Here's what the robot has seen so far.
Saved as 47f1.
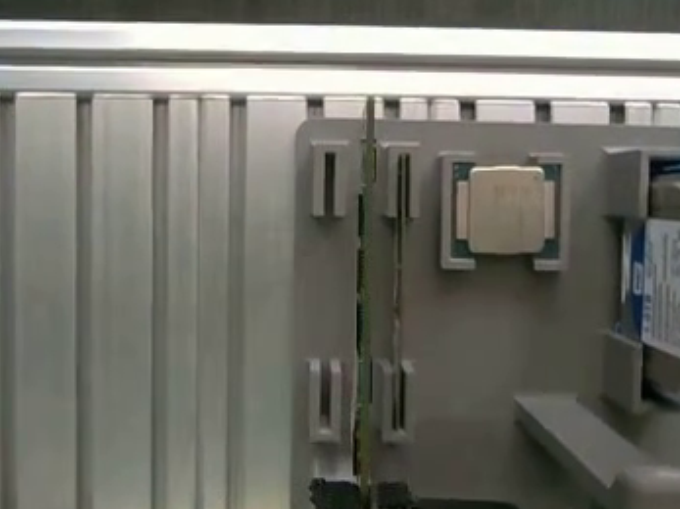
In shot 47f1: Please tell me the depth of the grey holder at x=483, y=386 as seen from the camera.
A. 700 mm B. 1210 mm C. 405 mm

C. 405 mm

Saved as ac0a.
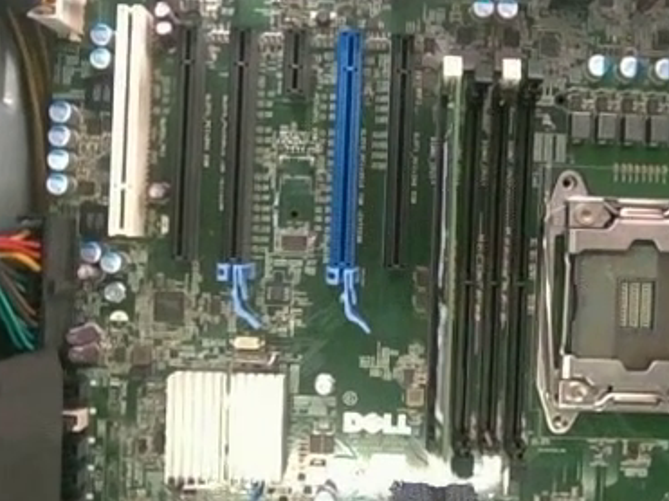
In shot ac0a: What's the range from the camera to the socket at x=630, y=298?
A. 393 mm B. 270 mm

B. 270 mm

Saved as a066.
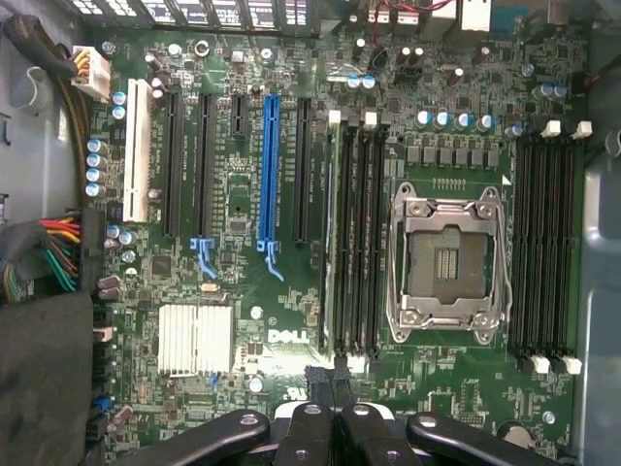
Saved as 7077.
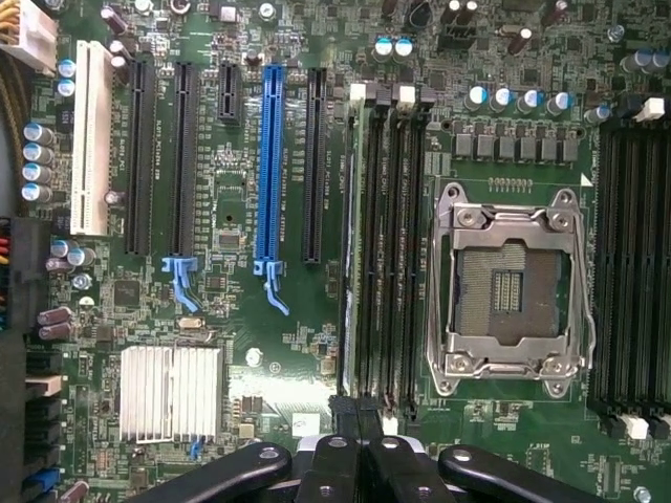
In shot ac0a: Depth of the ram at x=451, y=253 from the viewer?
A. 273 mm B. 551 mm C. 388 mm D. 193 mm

A. 273 mm

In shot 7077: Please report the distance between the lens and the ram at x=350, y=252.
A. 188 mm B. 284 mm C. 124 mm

A. 188 mm

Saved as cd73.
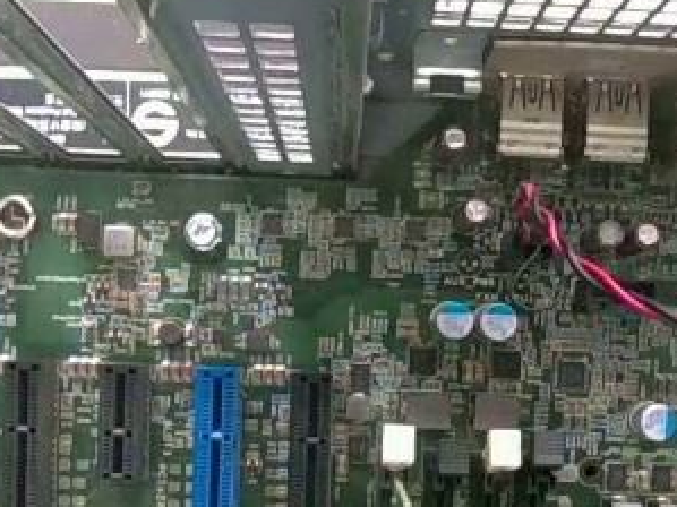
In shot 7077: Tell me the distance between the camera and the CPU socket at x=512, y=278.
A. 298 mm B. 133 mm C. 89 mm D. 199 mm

D. 199 mm

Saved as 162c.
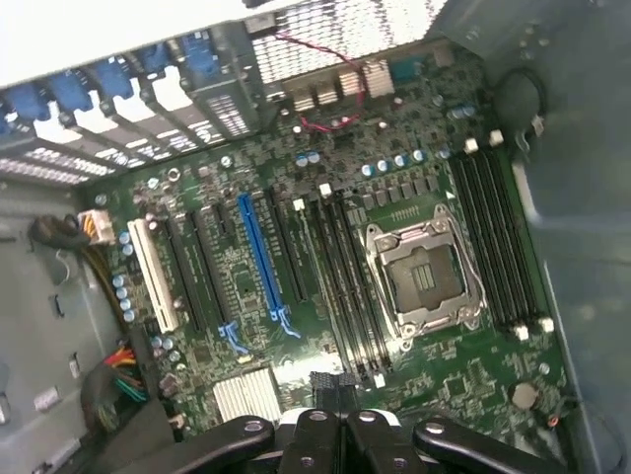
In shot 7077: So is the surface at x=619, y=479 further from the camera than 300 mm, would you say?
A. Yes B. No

B. No

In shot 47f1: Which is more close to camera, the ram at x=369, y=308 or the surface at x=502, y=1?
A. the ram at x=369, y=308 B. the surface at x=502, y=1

A. the ram at x=369, y=308

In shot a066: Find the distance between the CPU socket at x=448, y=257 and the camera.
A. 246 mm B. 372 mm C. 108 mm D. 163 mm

A. 246 mm

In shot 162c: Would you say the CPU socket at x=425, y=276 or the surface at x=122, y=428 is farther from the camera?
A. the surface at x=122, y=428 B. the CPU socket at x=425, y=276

B. the CPU socket at x=425, y=276

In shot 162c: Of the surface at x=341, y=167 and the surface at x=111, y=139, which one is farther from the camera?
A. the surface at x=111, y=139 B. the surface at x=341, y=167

B. the surface at x=341, y=167

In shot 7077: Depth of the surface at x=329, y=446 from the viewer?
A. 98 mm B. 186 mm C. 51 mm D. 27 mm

A. 98 mm

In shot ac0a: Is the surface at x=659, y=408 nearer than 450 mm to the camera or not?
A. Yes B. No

A. Yes

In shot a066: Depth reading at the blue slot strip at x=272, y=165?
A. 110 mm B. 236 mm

B. 236 mm

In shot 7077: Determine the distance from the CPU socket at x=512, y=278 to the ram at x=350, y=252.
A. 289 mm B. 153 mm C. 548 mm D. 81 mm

D. 81 mm

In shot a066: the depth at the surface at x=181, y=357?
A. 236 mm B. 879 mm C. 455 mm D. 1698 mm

A. 236 mm

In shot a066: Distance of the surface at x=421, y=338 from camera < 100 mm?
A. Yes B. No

B. No

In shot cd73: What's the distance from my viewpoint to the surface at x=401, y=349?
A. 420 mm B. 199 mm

B. 199 mm

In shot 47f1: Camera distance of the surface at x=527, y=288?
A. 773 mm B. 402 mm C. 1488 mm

B. 402 mm

